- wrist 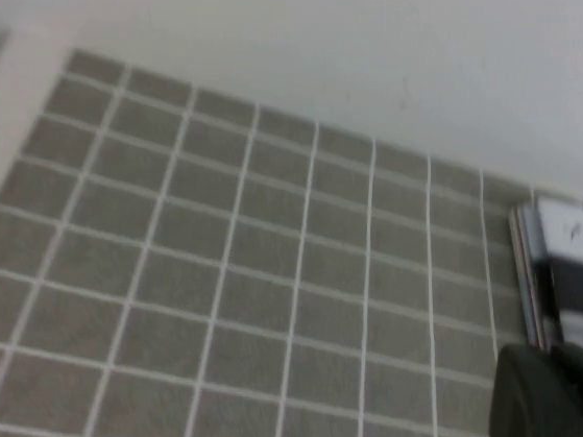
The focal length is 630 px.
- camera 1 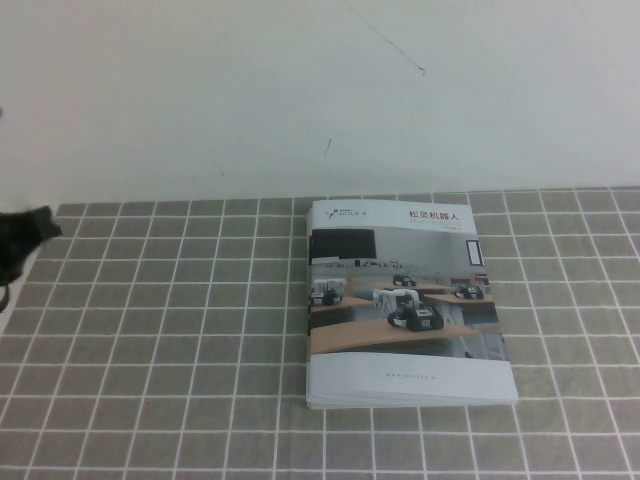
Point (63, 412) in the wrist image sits 0.334m from the camera.
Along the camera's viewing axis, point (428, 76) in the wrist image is 0.500m out.
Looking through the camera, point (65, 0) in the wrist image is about 0.456m away.
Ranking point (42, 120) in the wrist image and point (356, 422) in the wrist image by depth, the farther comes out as point (42, 120) in the wrist image.
